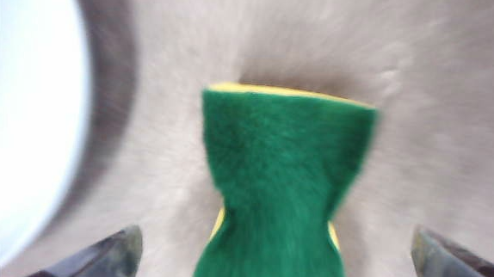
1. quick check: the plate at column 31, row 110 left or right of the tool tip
left
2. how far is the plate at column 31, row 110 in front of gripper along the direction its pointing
~59 mm
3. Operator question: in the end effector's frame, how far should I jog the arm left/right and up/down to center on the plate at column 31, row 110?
112 mm left; 30 mm up
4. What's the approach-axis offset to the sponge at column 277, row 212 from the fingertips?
~17 mm
